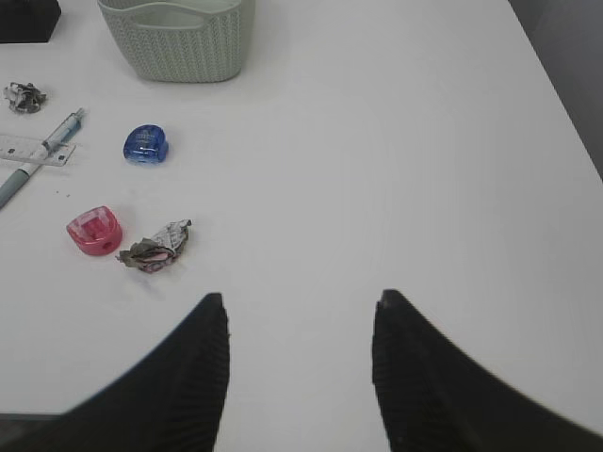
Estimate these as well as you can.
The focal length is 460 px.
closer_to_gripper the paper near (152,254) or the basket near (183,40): The paper.
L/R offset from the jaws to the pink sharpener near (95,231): Left: 16.4 cm.
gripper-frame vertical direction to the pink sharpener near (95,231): Down.
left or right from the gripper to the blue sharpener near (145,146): Left.
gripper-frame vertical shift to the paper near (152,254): Down: 11.2 cm.
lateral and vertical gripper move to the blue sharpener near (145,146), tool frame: Left: 14.0 cm / down: 5.6 cm.
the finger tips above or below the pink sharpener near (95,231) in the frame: Below.
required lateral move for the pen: Left.
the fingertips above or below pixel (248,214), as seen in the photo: Below.
